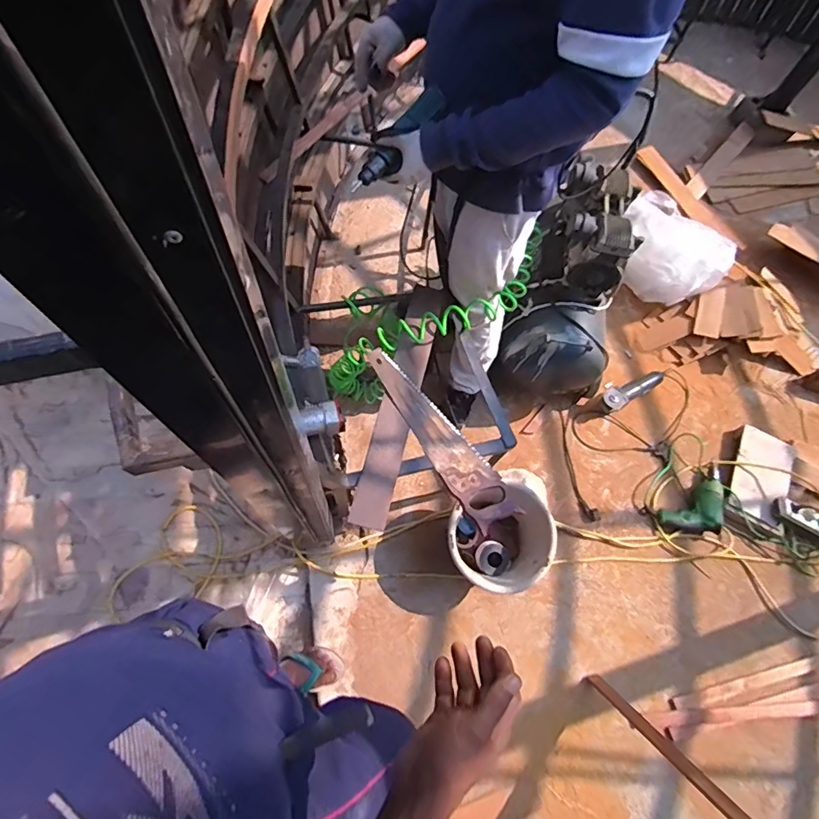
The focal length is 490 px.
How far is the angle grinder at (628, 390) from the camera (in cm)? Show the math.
Opposite edges: (598, 402), (663, 381)
Real size ≈ 22.3 cm
Apparent size = √((663 - 598)² + (402 - 381)²) = 68 px
Distance = focal length × real size / apparent size = 490 × 22.3 / 68 = 160.7 cm
